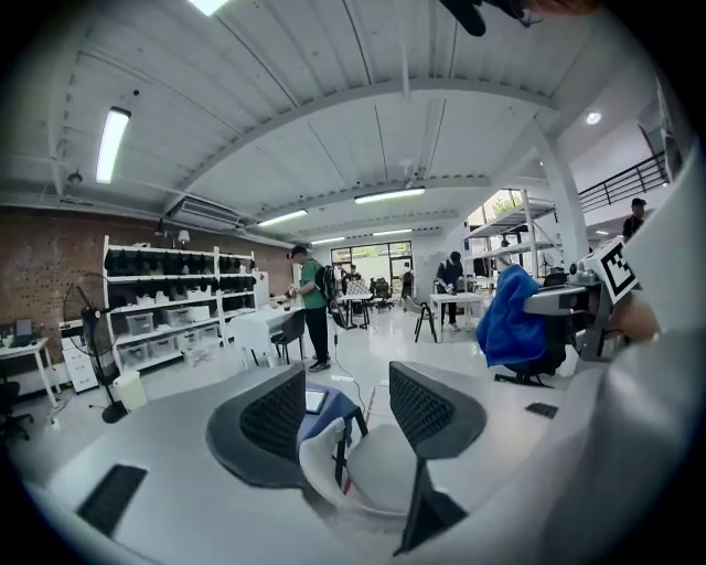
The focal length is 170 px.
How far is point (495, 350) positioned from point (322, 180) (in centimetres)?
310.0

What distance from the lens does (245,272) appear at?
11.385ft

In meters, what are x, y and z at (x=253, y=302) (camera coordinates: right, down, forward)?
(-2.306, 0.488, 3.645)

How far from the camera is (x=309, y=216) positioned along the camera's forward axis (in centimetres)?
406.7

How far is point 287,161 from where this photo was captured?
1.97m

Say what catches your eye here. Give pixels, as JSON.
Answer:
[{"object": "chair", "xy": [363, 469]}]

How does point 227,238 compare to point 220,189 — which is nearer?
point 220,189

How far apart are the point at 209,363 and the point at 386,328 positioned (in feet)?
11.35

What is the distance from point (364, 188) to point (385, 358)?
2994 millimetres

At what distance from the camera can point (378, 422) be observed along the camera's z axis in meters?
1.11

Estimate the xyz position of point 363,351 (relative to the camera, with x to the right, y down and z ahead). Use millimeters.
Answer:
(220, 1106, 2544)

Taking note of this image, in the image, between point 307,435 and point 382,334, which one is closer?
point 307,435

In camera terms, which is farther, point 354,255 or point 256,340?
point 354,255

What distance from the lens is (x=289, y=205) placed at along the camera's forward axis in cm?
335.9

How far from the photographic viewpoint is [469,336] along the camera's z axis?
8.286 ft

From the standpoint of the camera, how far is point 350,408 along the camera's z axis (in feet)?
2.24

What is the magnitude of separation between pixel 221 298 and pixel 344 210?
3.37 meters

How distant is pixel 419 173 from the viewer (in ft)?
8.02
